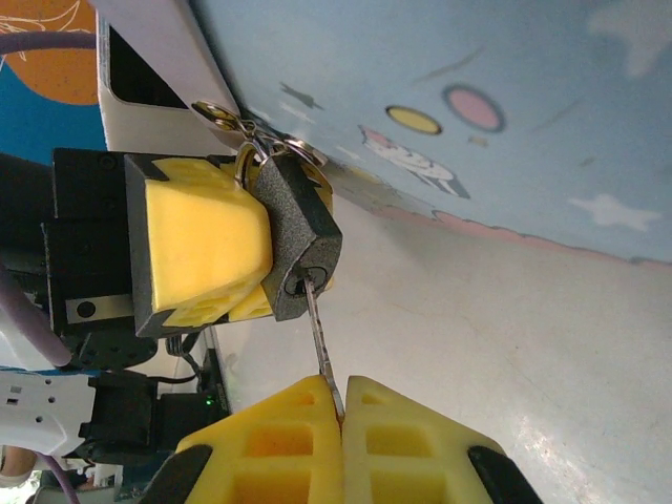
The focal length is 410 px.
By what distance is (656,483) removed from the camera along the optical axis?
10.7cm

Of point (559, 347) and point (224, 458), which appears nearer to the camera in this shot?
point (224, 458)

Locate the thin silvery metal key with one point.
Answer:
(320, 348)

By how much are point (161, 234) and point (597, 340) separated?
0.425ft

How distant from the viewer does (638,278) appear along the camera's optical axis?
4.60 inches

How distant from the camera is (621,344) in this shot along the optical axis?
118mm

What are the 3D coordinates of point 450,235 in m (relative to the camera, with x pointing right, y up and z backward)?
(0.053, 0.007, -0.187)

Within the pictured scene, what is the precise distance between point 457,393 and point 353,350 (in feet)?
0.286

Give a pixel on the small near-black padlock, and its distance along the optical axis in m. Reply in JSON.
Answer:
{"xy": [299, 236], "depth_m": 0.093}

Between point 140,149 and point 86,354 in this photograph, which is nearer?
point 140,149

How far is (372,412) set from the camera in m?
0.074

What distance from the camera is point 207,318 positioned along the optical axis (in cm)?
13.1

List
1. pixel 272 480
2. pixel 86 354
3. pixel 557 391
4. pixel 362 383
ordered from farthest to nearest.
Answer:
1. pixel 86 354
2. pixel 557 391
3. pixel 362 383
4. pixel 272 480

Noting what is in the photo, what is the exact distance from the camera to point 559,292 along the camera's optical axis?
13.7cm

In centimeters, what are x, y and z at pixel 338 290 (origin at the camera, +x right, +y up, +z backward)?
(0.3, -2.5, -27.5)

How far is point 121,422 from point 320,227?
0.416 meters

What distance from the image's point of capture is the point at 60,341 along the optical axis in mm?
153

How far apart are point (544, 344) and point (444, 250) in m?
0.064

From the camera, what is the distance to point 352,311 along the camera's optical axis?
0.836 feet
